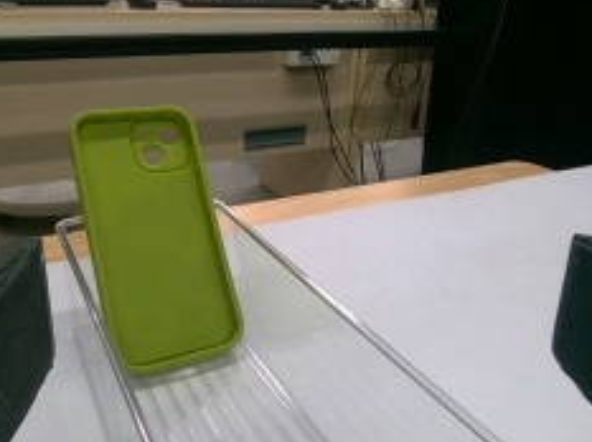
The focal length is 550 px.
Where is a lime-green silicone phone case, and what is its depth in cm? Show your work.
Pixel: (168, 298)
Opposite edges: (120, 109), (184, 365)
Size in the image = √((184 − 120)² + (365 − 109)²) = 264 px
Real size ≈ 15.5 cm
Depth = focal length × real size ÷ size in the image = 550 × 15.5 ÷ 264 = 32.3 cm
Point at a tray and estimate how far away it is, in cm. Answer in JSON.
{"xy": [298, 435], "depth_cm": 26.2}
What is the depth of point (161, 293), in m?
0.314
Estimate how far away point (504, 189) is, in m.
0.598
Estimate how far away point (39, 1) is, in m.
1.495
